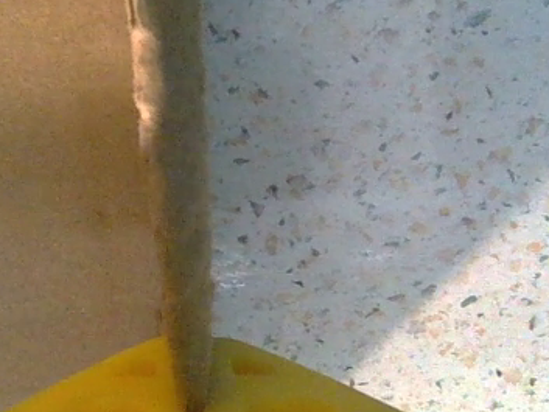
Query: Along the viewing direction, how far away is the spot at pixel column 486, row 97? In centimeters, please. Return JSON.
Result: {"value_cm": 12.0}
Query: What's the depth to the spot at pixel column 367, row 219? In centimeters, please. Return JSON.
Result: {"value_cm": 12.6}
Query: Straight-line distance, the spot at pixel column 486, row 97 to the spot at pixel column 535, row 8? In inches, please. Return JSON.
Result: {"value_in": 0.7}
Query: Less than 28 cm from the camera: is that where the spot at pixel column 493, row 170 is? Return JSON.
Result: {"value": true}
